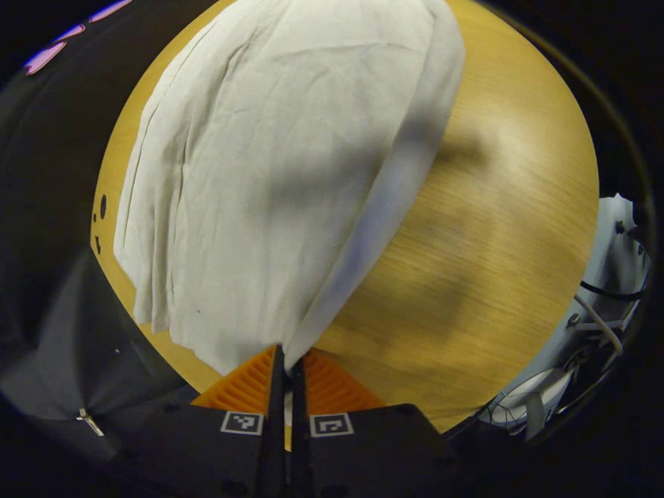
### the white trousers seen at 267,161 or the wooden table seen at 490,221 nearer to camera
The wooden table.

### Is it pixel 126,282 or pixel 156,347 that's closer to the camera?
Pixel 156,347.

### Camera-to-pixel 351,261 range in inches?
4.6 in.

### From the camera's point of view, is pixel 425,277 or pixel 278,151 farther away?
Pixel 278,151.

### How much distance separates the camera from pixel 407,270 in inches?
4.5 in.

